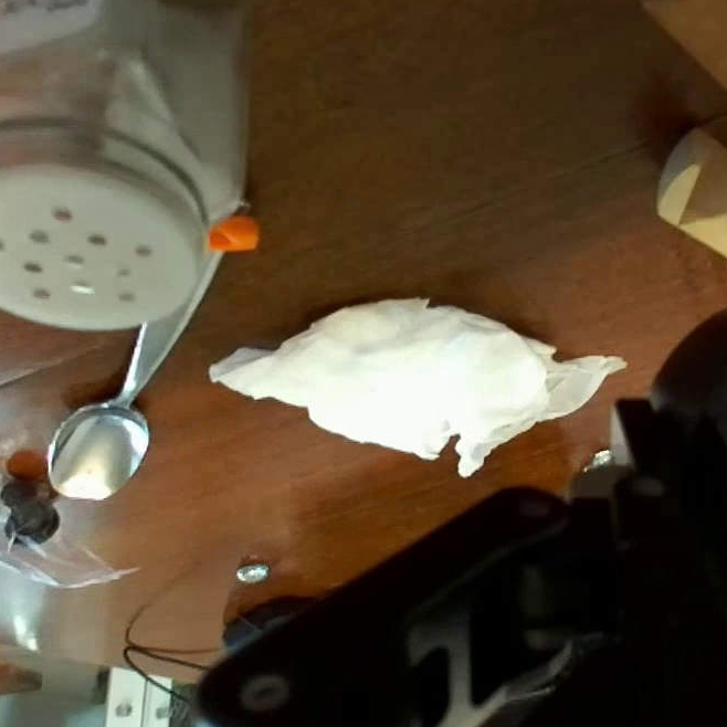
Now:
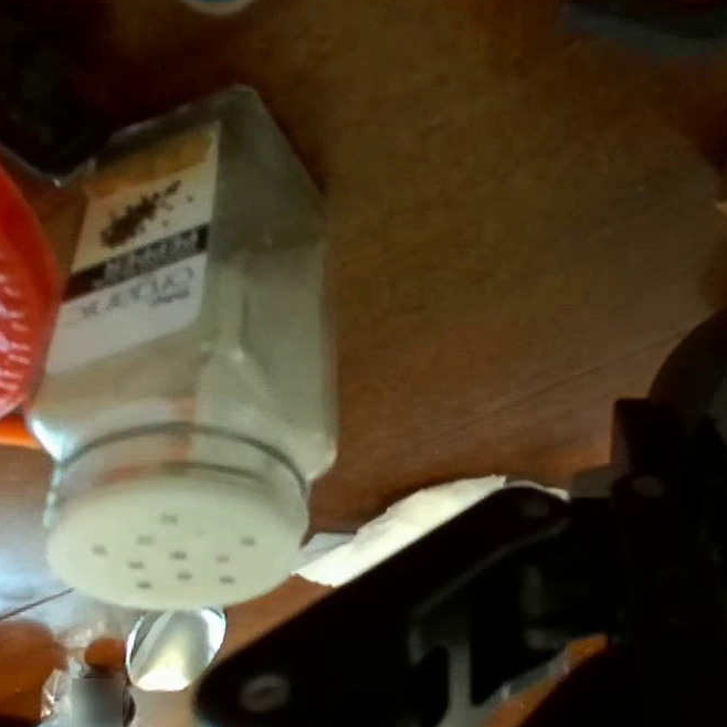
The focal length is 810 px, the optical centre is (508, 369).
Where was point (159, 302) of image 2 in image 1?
[56, 8]
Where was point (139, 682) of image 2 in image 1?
[61, 489]
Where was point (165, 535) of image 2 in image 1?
[60, 233]
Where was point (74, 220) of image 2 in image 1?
out of view
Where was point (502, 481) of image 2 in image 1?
[426, 305]
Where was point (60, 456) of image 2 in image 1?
out of view
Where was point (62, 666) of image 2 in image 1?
out of view
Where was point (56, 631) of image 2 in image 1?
out of view
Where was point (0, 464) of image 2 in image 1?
out of view
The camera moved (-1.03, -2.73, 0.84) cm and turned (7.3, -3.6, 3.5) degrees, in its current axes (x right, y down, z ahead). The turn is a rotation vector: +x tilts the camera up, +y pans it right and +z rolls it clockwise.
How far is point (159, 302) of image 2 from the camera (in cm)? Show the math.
Match in image 1: (56, 8)
Lens distortion: small
Corrected for the turn = (56, 8) rotated by (-7.3, 3.6, -3.5) degrees = (122, 159)
Parallax in y = 159 - 302 = -143 px
Pixels from centre = 159 - 369 = -210 px
Depth = (focal length · move down - pixels from centre · move ahead) / parallax = (810 · (-2.73) - (-210) · 0.84) / (-143) = (-2211.3 - (-176.4)) / (-143) = -2034.9 / (-143) = 14.2 cm
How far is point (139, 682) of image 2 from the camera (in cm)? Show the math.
Match in image 1: (61, 489)
Lens distortion: small
Corrected for the turn = (61, 489) rotated by (-7.3, 3.6, -3.5) degrees = (125, 617)
Parallax in y = 617 - 682 = -65 px
Pixels from centre = 617 - 369 = 248 px
Depth = (focal length · move down - pixels from centre · move ahead) / parallax = (810 · (-2.73) - 248 · 0.84) / (-65) = (-2211.3 - 208.32) / (-65) = -2419.62 / (-65) = 37.2 cm
